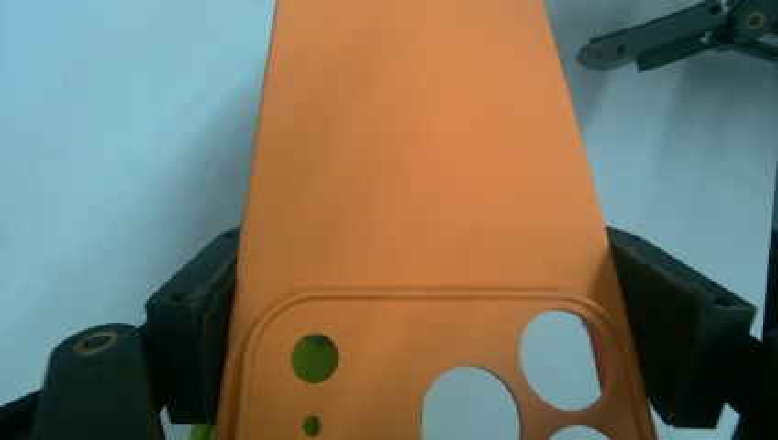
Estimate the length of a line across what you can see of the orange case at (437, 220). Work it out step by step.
Actual size ≈ 6.6 cm
Opposite edges: (244, 220), (600, 220)
Size in pixels = 600 − 244 = 356 px
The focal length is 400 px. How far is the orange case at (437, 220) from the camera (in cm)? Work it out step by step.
Distance = focal length × actual size ÷ size in pixels = 400 × 6.6 ÷ 356 = 7.4 cm
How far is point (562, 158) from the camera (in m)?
0.081
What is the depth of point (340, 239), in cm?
7.0
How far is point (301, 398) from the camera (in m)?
0.061
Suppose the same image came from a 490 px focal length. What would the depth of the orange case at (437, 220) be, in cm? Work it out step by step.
Distance = focal length × actual size ÷ size in pixels = 490 × 6.6 ÷ 356 = 9.1 cm
